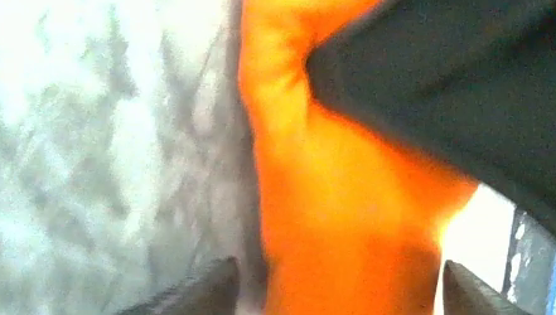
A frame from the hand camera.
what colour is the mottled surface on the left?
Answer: pale grey
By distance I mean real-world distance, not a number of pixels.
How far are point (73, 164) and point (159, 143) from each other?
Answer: 2.0 cm
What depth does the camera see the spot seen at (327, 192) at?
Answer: 12.8 cm
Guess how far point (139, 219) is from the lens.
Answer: 13.5 cm
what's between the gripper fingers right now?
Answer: bright orange fabric-like material
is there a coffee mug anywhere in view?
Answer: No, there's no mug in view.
